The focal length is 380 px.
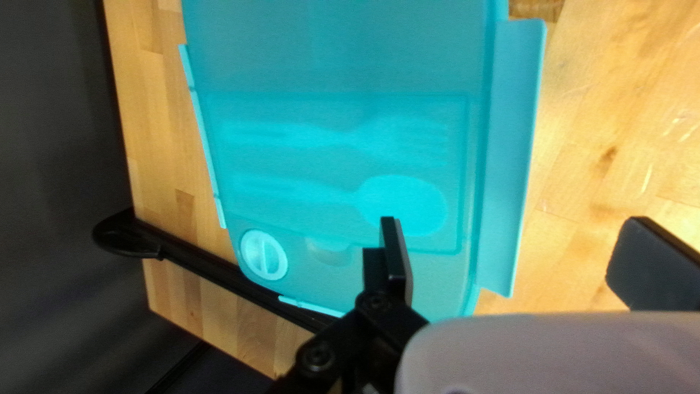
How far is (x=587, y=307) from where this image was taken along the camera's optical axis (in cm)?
26.2

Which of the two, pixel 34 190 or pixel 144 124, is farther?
pixel 34 190

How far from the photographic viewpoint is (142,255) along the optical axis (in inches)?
17.14

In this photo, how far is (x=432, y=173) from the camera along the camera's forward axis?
187 mm

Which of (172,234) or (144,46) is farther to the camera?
(172,234)

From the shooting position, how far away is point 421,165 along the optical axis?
0.615 ft

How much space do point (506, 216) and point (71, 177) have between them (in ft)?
1.84

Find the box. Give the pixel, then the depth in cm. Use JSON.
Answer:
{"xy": [336, 72], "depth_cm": 18.6}

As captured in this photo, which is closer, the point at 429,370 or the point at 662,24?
the point at 429,370

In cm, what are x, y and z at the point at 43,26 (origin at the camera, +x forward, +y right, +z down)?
(43.2, -34.4, -20.1)

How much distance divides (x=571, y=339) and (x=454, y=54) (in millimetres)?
123

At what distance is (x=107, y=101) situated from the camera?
20.48 inches

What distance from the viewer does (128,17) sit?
13.97 inches

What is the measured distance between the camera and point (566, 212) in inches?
9.63

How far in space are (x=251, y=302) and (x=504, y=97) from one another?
1.092 ft

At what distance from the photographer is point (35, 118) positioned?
1.499 ft

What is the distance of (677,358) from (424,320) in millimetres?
50

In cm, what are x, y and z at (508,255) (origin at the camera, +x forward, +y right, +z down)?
(18.2, 7.6, 2.4)
